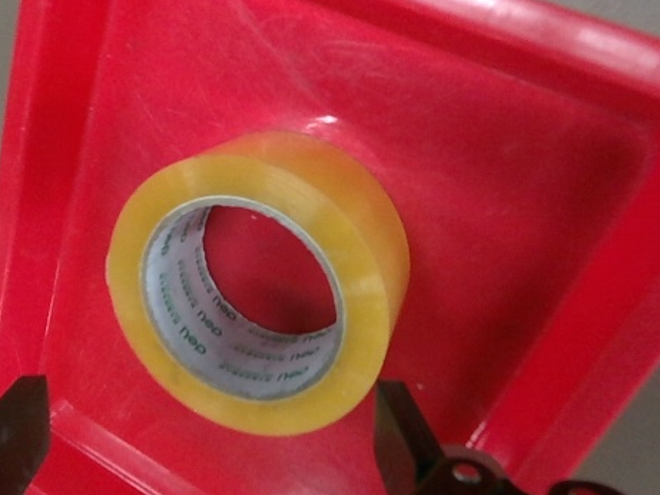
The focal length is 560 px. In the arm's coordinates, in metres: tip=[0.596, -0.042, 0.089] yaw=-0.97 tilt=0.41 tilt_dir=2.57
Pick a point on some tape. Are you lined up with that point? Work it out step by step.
Tape: at (258, 301)
Where the gripper would land: (305, 273)
Error right in the image ≈ -0.023 m
Error up in the image ≈ -0.018 m
Image right, in the arm's axes = (cos(yaw), sin(yaw)) = (cos(-0.97), sin(-0.97)) = (0.565, -0.825)
Image up, in the arm's axes = (-sin(yaw), cos(yaw)) = (0.825, 0.565)
Move = error right * image right + error up * image up = -0.023 * (0.565, -0.825) + (-0.018) * (0.825, 0.565) = (-0.028, 0.009) m
Target = tip + move = (0.596, -0.042) + (-0.028, 0.009) = (0.568, -0.033) m
Distance to move = sqrt((-0.028)^2 + 0.009^2) = 0.029 m
Lined up (within 0.02 m)? 0.029 >= 0.02, so no
